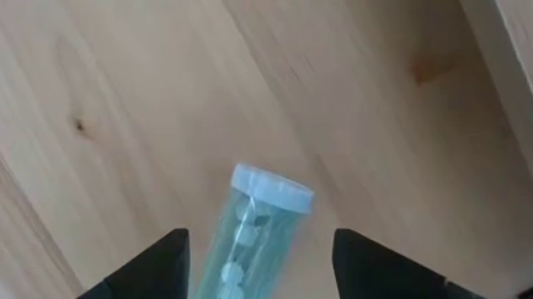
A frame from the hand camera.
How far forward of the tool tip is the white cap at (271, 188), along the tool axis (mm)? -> about 21 millimeters
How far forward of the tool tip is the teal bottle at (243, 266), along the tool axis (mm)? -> about 19 millimeters
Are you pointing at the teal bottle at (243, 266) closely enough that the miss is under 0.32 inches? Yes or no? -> no
